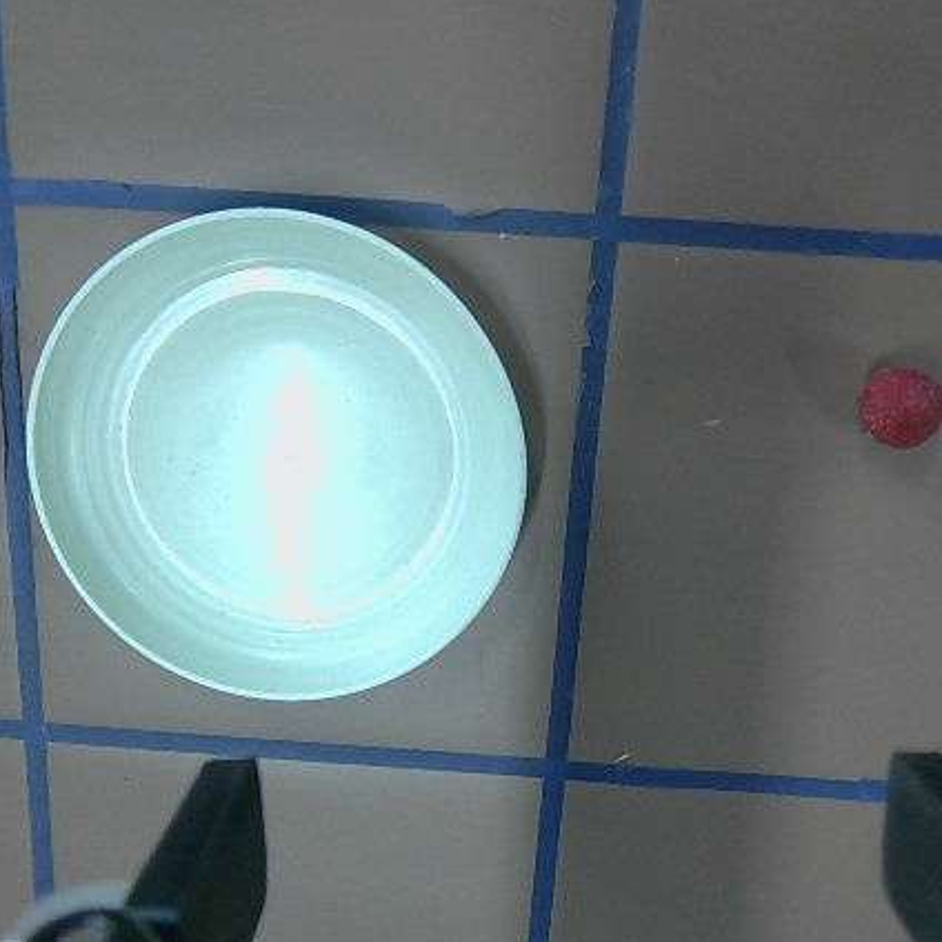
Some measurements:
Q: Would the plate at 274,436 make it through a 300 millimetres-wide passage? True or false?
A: true
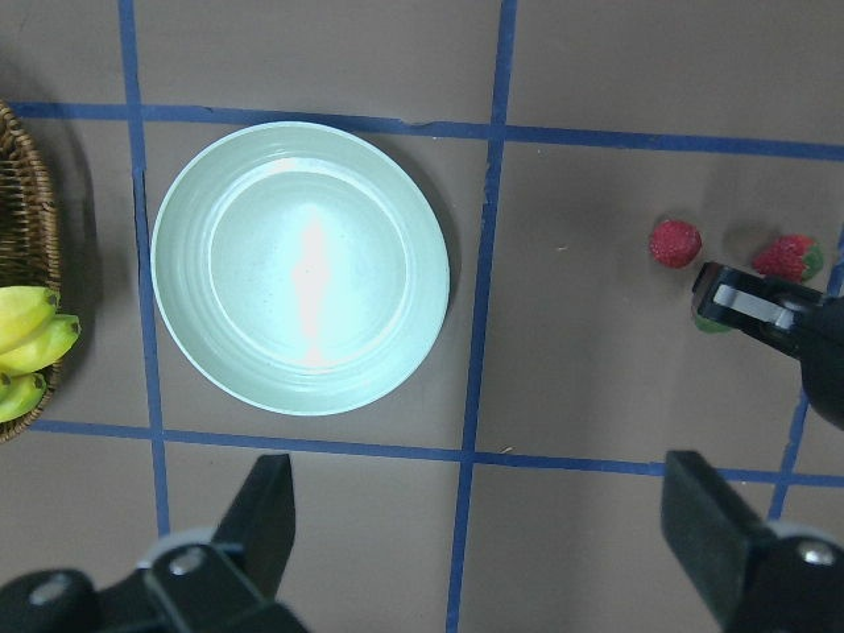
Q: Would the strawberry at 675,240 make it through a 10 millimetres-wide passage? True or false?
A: false
